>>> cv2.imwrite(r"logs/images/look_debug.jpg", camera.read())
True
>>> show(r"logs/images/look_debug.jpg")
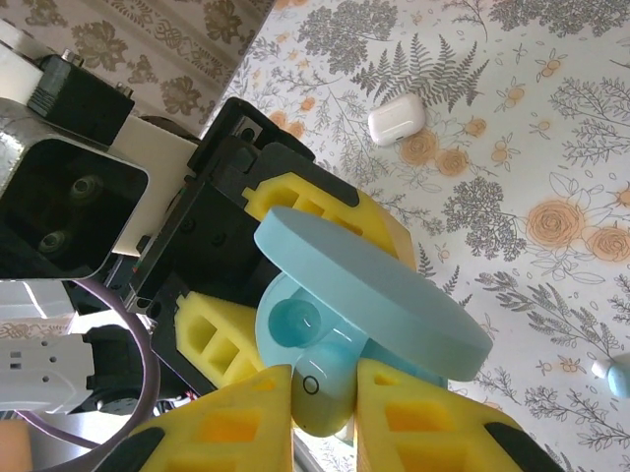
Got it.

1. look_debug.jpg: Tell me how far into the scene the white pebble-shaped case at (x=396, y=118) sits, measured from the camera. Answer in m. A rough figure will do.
0.40
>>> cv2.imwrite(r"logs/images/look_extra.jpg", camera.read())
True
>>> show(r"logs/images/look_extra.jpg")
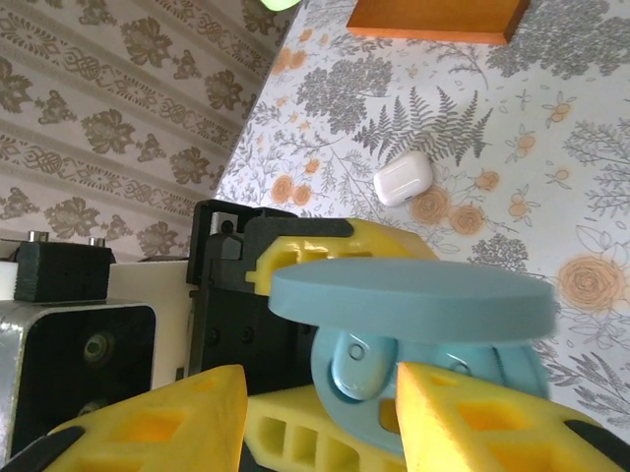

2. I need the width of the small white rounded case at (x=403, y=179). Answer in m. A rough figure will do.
0.04
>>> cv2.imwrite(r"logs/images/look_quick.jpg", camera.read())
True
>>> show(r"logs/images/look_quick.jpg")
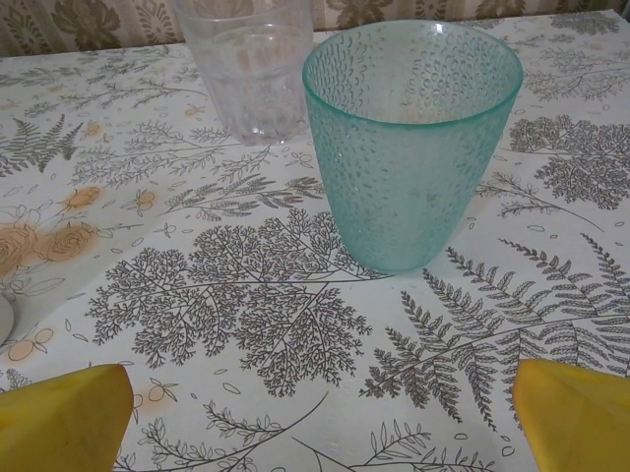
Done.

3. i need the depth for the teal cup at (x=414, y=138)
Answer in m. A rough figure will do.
0.12
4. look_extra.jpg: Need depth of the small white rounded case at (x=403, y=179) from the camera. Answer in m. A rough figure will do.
0.38
